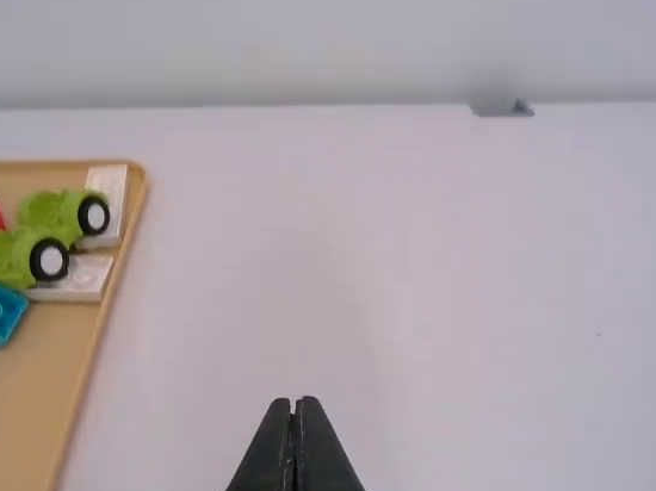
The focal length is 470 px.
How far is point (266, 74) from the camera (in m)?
0.518
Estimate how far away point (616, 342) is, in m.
0.285
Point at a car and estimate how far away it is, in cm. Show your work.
Location: (73, 213)
Edges: (18, 221), (109, 216)
Size in pixels = sqrt((109 - 18)^2 + (221 - 216)^2) = 91 px
Real size ≈ 6.3 cm
Distance from the camera = focal length * real size / size in pixels = 470 * 6.3 / 91 = 32.5 cm
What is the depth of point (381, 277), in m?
0.325
